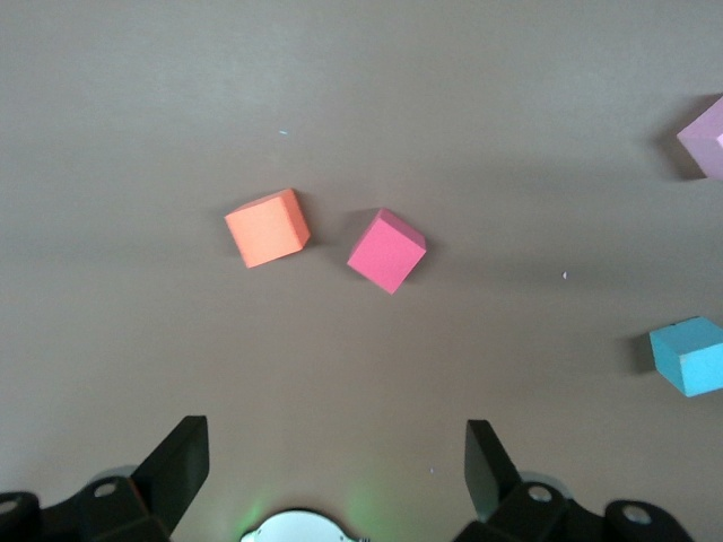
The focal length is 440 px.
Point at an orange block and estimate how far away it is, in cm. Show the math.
Pixel: (269, 230)
Endpoints: (258, 200), (279, 256)
Apparent size = √((279 − 258)² + (256 − 200)²) = 60 px
Real size ≈ 6.1 cm
Distance = focal length × real size / apparent size = 440 × 6.1 / 60 = 44.7 cm
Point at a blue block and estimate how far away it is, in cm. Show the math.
Pixel: (686, 347)
Endpoints: (683, 322), (699, 393)
Apparent size = √((699 − 683)² + (393 − 322)²) = 73 px
Real size ≈ 8.3 cm
Distance = focal length × real size / apparent size = 440 × 8.3 / 73 = 50.0 cm
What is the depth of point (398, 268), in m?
0.459
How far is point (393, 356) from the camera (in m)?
0.566
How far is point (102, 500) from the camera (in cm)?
9.9
